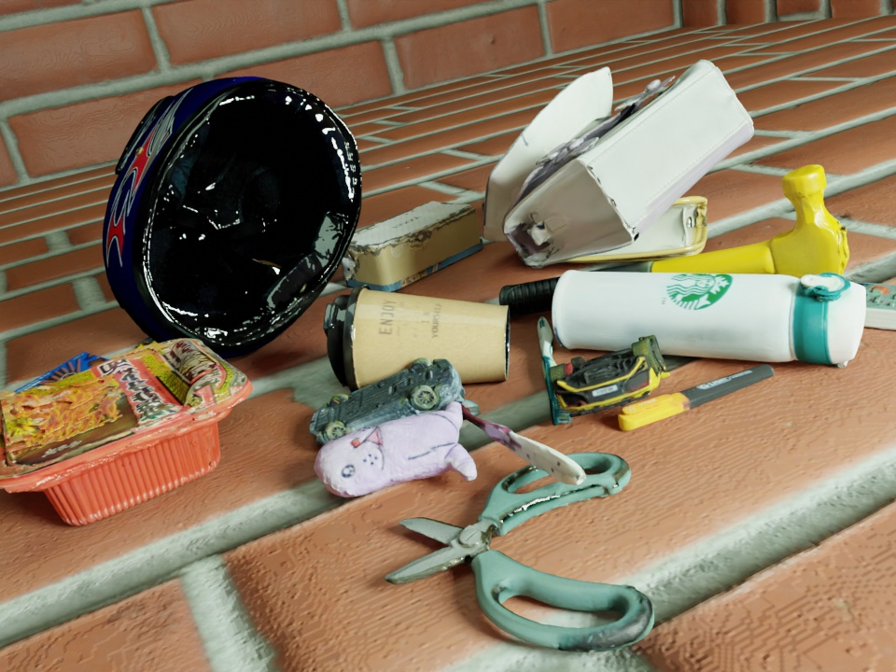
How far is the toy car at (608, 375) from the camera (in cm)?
59.8
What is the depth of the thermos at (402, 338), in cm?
69.6
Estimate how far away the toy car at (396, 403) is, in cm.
64.5
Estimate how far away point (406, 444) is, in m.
0.554
